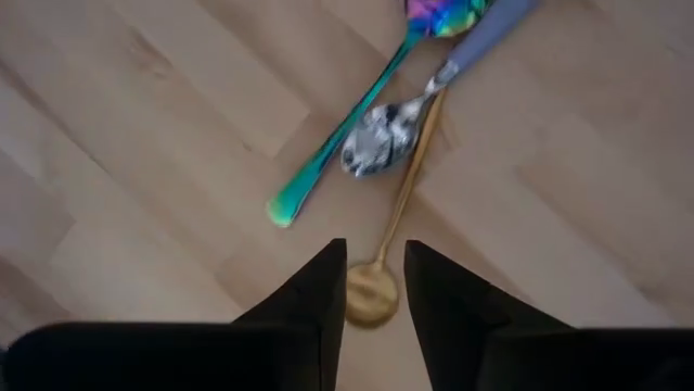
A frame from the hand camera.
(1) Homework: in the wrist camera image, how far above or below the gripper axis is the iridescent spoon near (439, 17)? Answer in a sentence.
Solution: The TCP, moving up or down in the tool frame to center on the iridescent spoon near (439, 17), needs to go 8.2 centimeters up.
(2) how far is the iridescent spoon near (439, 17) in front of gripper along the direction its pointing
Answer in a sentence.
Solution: The along-axis distance from the fingertips to the iridescent spoon near (439, 17) works out to 10.9 centimeters.
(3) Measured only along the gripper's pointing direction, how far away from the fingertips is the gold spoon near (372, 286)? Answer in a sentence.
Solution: The fingertips would come level with the gold spoon near (372, 286) after a forward move of 8.6 centimeters.
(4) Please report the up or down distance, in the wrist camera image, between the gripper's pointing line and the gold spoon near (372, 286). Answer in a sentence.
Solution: In the end effector frame, the vertical misalignment between the approach axis and the gold spoon near (372, 286) is 6.7 centimeters down.
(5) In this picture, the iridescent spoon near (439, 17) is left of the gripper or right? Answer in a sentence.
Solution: Relative to the gripper, the iridescent spoon near (439, 17) is on the right.
